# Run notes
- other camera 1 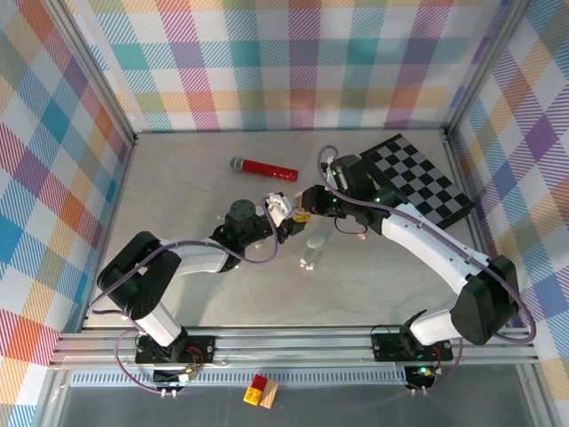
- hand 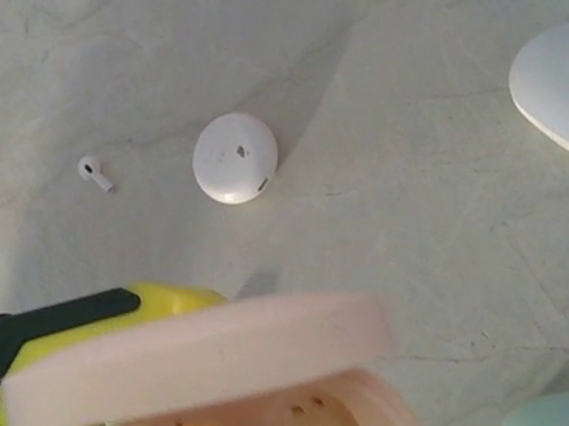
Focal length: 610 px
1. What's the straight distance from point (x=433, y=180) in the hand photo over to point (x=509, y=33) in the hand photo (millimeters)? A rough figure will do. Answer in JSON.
{"value_mm": 72}
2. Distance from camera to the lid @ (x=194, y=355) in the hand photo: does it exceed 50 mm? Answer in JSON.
{"value": true}
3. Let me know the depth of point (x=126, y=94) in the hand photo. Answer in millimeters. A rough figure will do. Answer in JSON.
{"value_mm": 399}
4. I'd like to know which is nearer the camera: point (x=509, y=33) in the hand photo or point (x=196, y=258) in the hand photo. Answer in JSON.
{"value": "point (x=509, y=33) in the hand photo"}
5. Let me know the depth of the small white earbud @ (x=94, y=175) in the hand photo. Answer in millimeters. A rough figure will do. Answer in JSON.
{"value_mm": 386}
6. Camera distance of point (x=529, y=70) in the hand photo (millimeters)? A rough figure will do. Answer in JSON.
{"value_mm": 257}
